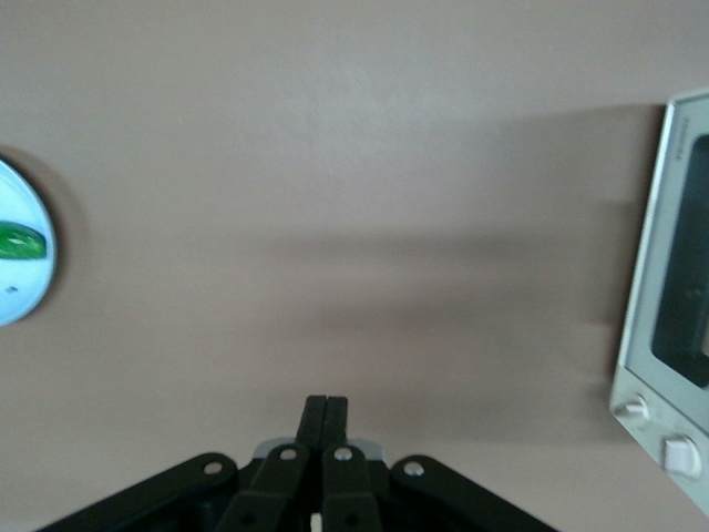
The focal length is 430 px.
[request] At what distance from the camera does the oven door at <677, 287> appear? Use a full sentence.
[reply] The oven door at <677, 287> sits 435 millimetres from the camera.
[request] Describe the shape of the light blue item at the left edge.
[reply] Round, like a disc
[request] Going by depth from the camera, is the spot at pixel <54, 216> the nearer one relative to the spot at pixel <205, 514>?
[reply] No.
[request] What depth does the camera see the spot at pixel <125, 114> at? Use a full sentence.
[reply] Along the camera's viewing axis, the spot at pixel <125, 114> is 484 millimetres out.
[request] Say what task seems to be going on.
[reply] A robot gripper seems to be working over a toy-kitchen-like scene, perhaps to move the green item or use the appliance, though the exact task isn't clear.
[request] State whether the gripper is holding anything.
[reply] The gripper is empty, with nothing held in its fingers.
